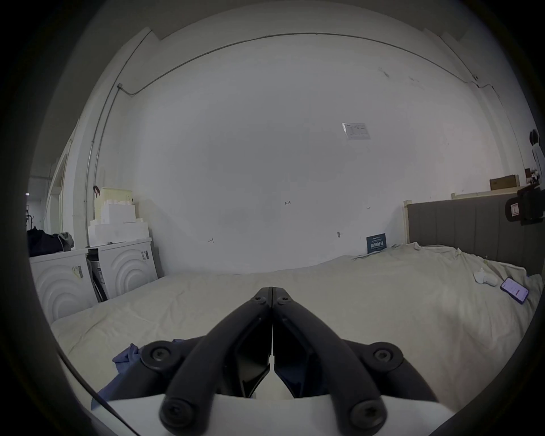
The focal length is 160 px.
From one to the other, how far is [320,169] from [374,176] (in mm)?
451

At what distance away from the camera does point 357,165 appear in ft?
3.560

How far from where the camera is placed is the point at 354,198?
109.3cm

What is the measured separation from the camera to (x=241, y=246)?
118.3 centimetres

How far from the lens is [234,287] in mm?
833

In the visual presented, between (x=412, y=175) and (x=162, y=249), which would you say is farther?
(x=162, y=249)

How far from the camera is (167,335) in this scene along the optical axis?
382 millimetres

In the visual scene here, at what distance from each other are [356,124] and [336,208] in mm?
746

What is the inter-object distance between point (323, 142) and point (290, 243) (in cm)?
80.6

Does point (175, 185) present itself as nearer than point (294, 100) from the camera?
No

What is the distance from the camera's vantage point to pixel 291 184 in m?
1.146

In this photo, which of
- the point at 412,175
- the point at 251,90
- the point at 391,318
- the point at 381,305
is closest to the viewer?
the point at 391,318

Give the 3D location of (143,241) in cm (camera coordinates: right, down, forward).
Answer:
(-110.9, 19.7, 108.2)

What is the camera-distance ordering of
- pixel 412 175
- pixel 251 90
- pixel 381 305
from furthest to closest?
pixel 251 90 → pixel 412 175 → pixel 381 305

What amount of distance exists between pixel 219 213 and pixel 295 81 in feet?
4.517

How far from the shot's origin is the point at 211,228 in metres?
1.215

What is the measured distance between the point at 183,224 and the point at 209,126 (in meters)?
0.902

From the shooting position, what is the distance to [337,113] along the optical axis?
1091 millimetres

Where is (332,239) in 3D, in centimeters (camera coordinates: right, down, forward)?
(42.8, 15.6, 111.0)

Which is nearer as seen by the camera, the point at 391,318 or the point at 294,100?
the point at 391,318

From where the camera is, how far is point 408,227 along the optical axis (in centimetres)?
95.6

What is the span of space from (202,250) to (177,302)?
615mm

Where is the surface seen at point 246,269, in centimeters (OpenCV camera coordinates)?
(-20.3, 39.1, 117.5)
